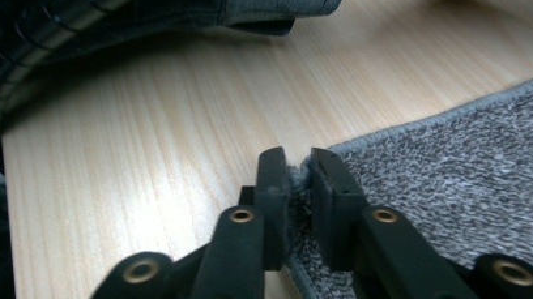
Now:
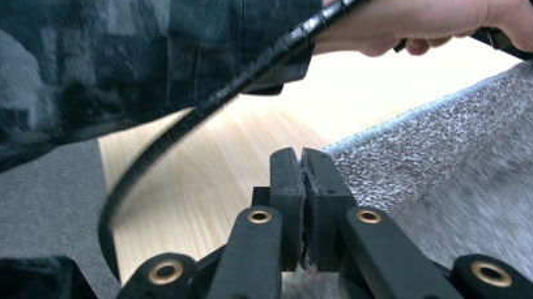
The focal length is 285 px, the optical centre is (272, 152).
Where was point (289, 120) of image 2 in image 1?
out of view
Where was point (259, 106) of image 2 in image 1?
out of view
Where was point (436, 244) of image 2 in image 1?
out of view
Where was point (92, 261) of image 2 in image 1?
hidden
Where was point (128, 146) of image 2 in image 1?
out of view
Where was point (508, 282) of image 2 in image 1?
on the gripper
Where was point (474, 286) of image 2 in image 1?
on the gripper
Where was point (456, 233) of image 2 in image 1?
out of view
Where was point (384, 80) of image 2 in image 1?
out of view
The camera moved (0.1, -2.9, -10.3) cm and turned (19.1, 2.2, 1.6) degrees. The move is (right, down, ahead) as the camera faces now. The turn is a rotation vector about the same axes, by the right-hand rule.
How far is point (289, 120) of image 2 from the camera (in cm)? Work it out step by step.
Match in image 1: out of view, so can't triangulate
Estimated depth: about 32.0 cm
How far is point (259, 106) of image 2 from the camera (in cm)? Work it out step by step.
Match in image 1: out of view, so can't triangulate
Estimated depth: about 33.8 cm
